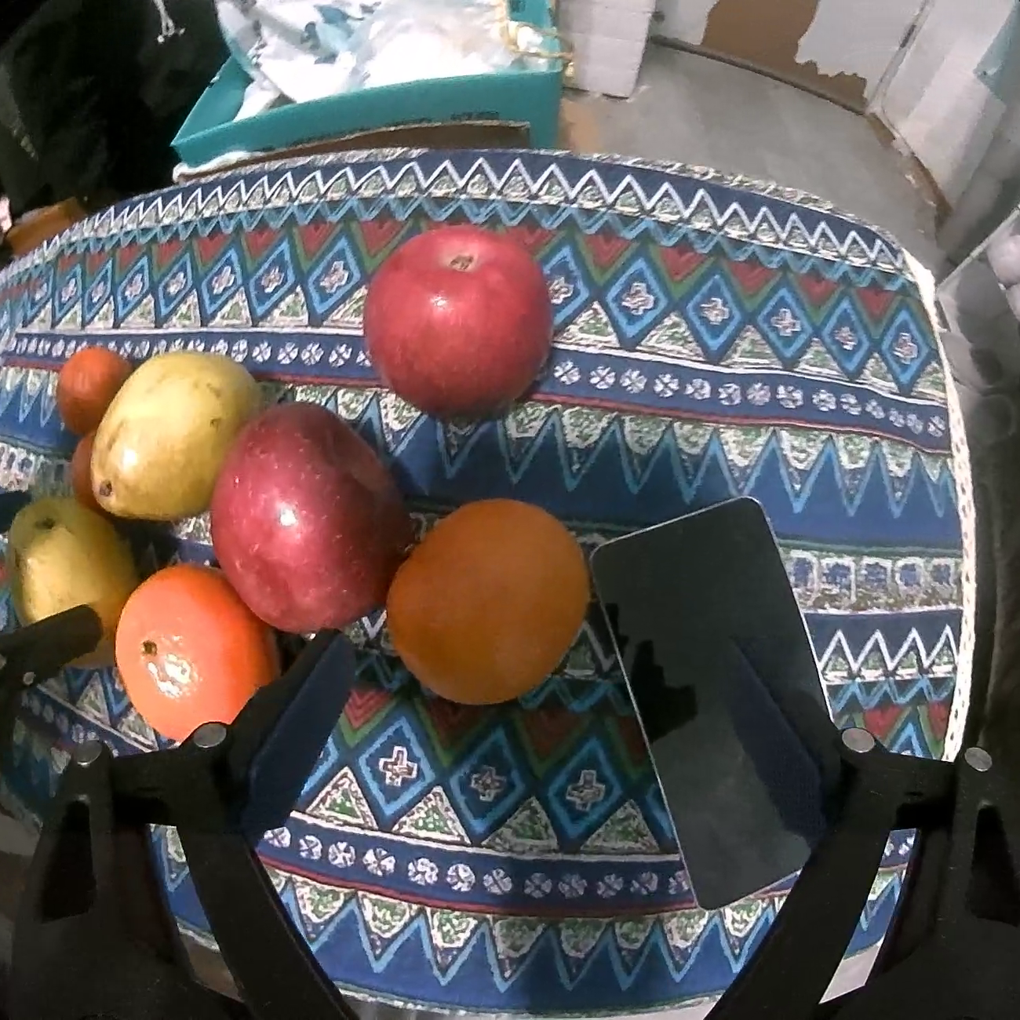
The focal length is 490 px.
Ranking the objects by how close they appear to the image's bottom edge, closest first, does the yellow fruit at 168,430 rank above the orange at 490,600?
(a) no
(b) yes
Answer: a
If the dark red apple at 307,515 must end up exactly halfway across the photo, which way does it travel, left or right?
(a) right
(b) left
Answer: a
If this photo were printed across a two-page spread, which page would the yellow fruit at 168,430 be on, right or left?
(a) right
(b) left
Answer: b
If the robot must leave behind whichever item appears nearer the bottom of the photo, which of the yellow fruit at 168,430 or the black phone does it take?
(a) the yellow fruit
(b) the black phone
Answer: a
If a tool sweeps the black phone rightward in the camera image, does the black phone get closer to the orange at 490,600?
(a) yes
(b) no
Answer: b
